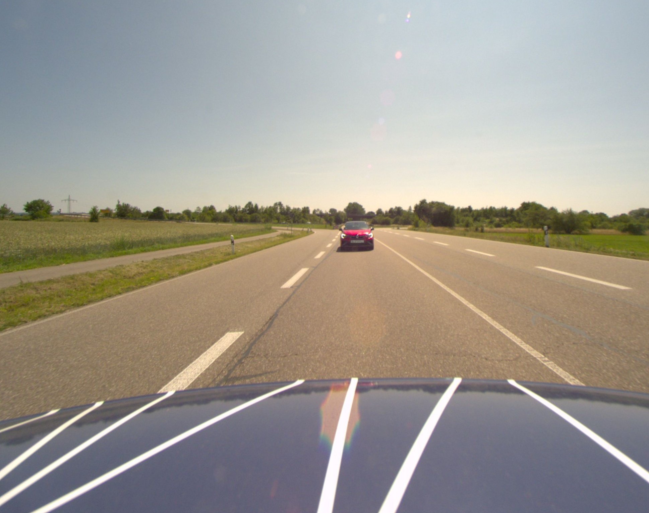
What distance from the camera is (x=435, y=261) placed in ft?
38.2

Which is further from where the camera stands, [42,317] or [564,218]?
[564,218]

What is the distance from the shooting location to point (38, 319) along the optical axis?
6.51 meters

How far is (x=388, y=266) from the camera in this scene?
10.9 m

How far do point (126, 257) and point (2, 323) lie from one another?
11024mm

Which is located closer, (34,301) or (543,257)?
(34,301)

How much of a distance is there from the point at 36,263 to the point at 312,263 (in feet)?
37.9

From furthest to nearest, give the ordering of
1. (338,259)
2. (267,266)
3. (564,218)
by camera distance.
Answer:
(564,218) → (338,259) → (267,266)

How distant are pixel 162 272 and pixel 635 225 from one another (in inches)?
3768

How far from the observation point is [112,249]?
60.4 feet

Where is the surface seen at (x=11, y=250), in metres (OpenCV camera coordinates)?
(-14.57, -0.39, 16.07)

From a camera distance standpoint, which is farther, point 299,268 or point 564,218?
point 564,218

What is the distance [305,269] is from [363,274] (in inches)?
96.9

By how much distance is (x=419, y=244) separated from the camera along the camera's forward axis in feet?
62.7

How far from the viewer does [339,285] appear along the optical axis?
819 centimetres

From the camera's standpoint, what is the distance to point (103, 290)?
9718mm

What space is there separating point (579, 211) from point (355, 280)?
261ft

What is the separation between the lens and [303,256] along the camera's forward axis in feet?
49.5

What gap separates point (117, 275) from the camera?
11.4m

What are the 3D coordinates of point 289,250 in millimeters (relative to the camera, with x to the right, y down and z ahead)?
(-2030, -457, 19028)

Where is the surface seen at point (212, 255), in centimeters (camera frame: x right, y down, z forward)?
(-619, -16, 1811)

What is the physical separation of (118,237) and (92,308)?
726 inches

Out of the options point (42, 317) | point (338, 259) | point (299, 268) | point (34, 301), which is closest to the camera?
point (42, 317)
